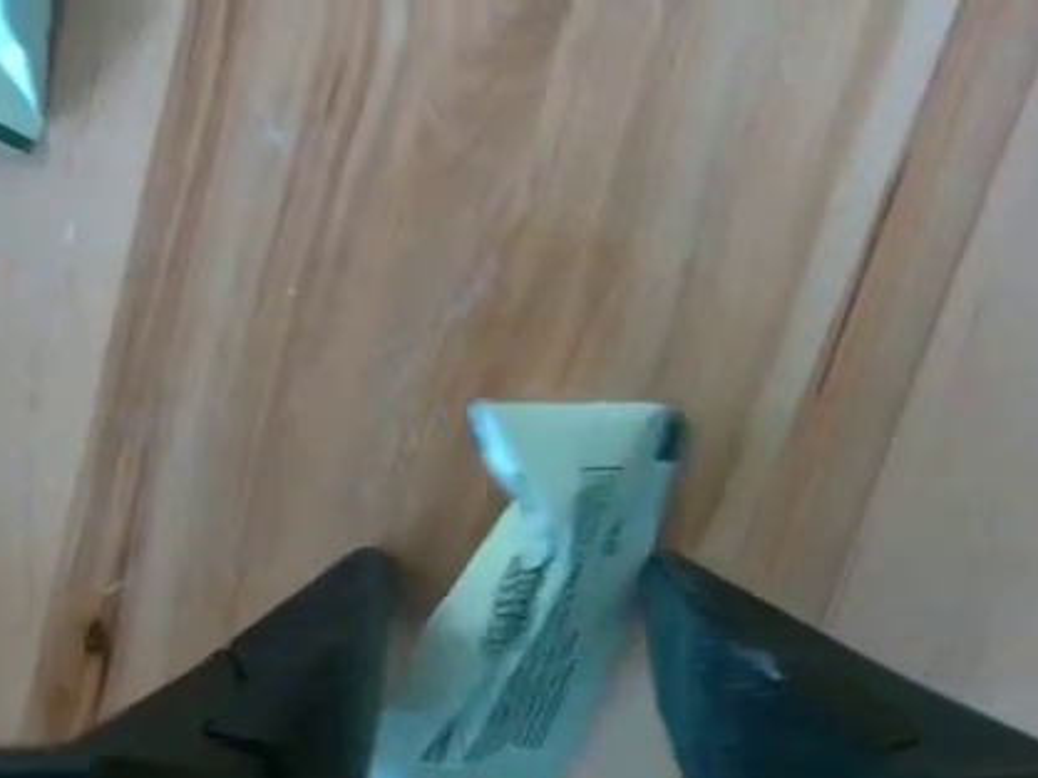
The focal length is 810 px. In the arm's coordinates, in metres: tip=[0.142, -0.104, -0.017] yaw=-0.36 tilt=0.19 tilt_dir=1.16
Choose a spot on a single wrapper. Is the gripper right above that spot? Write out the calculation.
Single wrapper: at (537, 597)
Where the gripper would land: (527, 595)
Offset right in the picture: about -0.001 m
Offset up in the picture: about 0.005 m
Picture right, in the arm's axes = (cos(yaw), sin(yaw)) = (cos(-0.36), sin(-0.36)) = (0.936, -0.352)
Picture up, in the arm's axes = (-sin(yaw), cos(yaw)) = (0.352, 0.936)
Move = offset right * picture right + offset up * picture up = -0.001 * (0.936, -0.352) + 0.005 * (0.352, 0.936) = (0.001, 0.005) m
New position = tip + move = (0.142, -0.104) + (0.001, 0.005) = (0.143, -0.099) m
Distance to move = sqrt(0.001^2 + 0.005^2) = 0.005 m
Lined up (within 0.02 m)? 0.005 < 0.02, so yes
